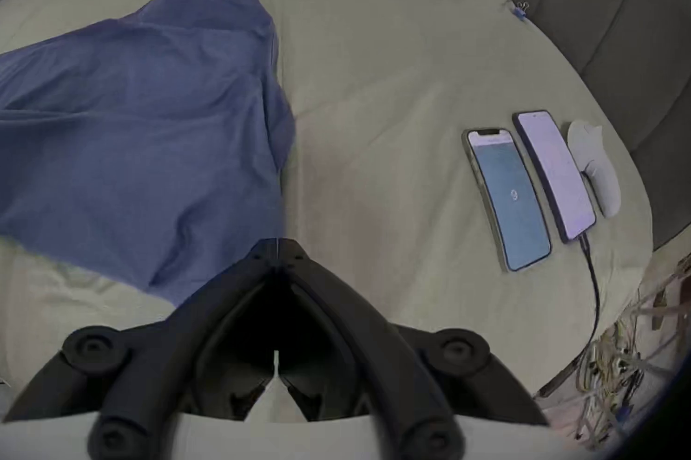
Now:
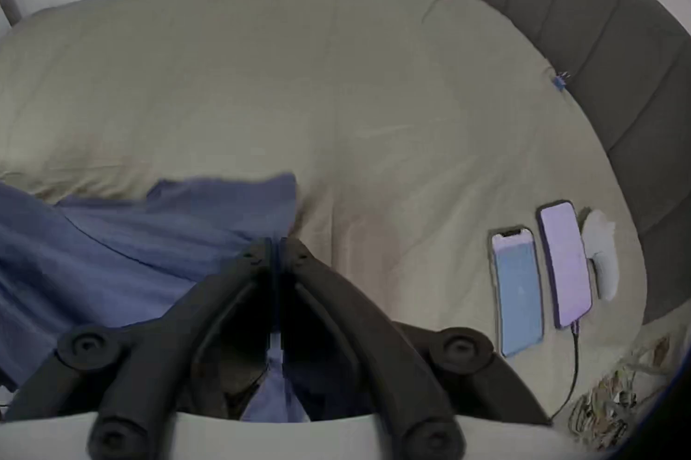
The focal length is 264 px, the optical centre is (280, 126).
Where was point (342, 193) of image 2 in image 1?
[300, 93]
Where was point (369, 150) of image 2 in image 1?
[324, 58]
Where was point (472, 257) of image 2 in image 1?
[444, 151]
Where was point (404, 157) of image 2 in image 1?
[360, 63]
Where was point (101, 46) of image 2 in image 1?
[66, 11]
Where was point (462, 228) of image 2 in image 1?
[429, 124]
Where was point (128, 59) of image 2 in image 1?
[92, 15]
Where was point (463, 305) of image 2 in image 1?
[444, 199]
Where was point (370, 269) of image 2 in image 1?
[335, 161]
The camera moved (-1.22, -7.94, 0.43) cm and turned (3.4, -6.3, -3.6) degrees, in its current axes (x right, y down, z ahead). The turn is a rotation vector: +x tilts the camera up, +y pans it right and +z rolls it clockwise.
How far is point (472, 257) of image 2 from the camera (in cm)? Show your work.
In image 1: (444, 151)
Lens distortion: too large to triangulate
Estimated depth ~ 18.6 cm
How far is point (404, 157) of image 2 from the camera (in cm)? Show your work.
In image 1: (360, 63)
Lens distortion: too large to triangulate
Estimated depth ~ 26.2 cm
